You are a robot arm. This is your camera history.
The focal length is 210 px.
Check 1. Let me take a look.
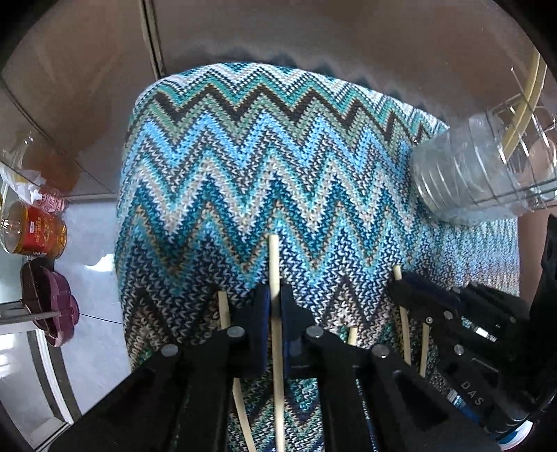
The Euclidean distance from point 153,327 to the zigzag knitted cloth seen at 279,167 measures twelve centimetres.
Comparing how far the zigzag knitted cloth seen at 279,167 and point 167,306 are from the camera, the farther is the zigzag knitted cloth seen at 279,167.
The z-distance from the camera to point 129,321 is nine centimetres.
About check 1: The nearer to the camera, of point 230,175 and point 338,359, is point 338,359.
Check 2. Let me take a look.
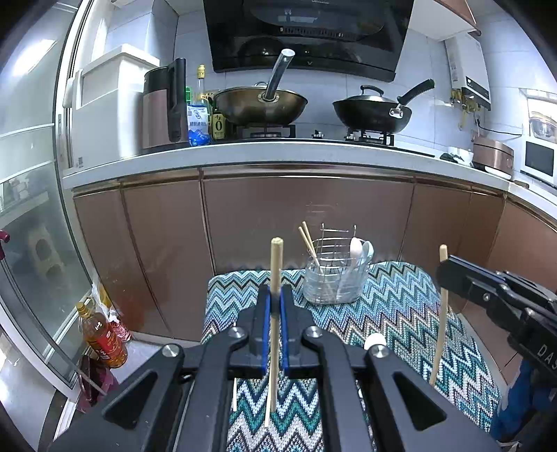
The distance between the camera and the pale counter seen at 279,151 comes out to forty-five centimetres.
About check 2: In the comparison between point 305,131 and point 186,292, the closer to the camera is point 186,292.
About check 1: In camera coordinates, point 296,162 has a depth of fourteen centimetres.
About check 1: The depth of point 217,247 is twelve centimetres.
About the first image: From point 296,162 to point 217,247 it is eight centimetres.
